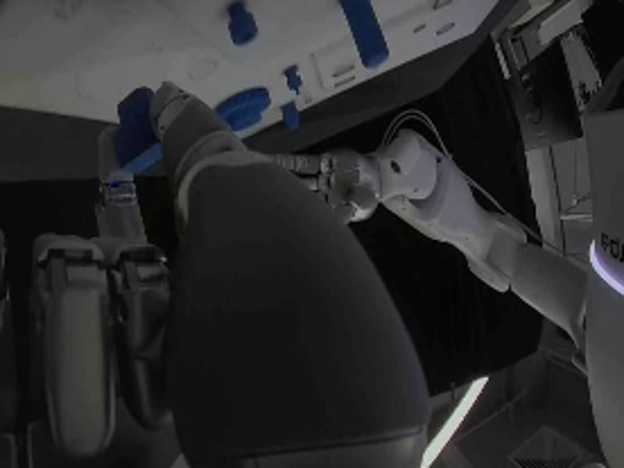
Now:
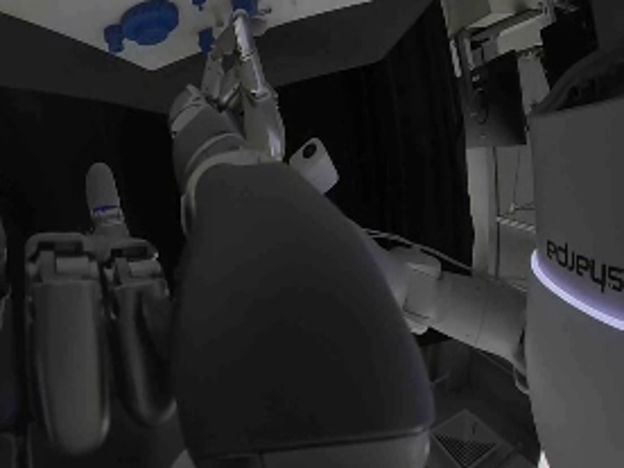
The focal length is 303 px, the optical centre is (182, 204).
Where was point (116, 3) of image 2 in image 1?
[215, 97]
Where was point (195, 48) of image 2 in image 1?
[277, 119]
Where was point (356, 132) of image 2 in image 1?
hidden
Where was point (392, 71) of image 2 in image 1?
[443, 87]
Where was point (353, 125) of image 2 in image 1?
hidden
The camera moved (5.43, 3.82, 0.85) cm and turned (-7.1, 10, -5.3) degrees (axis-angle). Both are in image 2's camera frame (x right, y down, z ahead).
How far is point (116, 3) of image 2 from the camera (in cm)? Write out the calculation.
Match in image 1: (215, 97)
Lens distortion: too large to triangulate
Depth ≈ 25.6 cm
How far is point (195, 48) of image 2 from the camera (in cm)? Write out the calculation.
Match in image 1: (277, 119)
Lens distortion: too large to triangulate
Depth ≈ 41.0 cm
